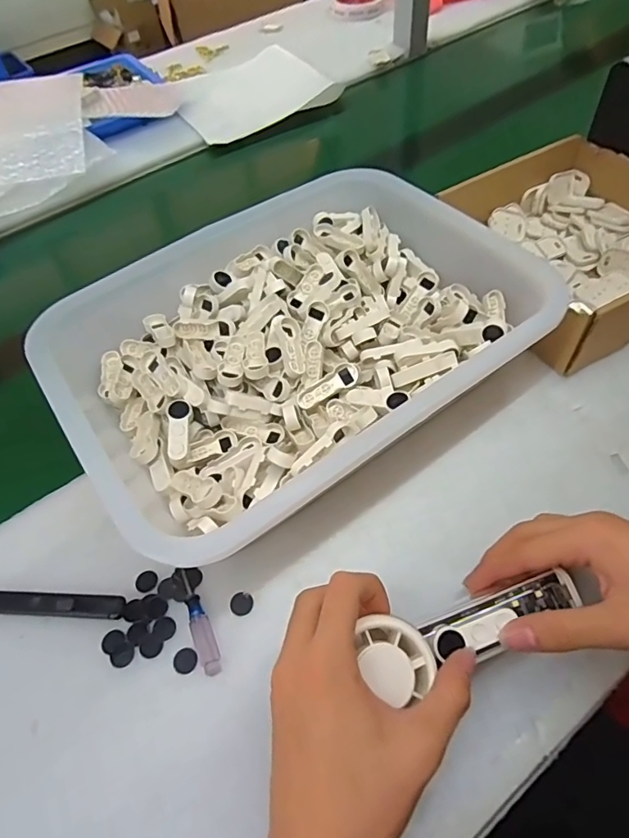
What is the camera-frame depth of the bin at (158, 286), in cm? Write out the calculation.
Edges: (102, 504), (541, 258)
Physical span parallel to the image plane ≈ 42.2 cm
Span in pixels = √((541 - 102)² + (504 - 258)²) = 503 px
Focal length ≈ 520 px
Distance = focal length · physical span / span in pixels = 520 · 42.2 / 503 = 43.6 cm
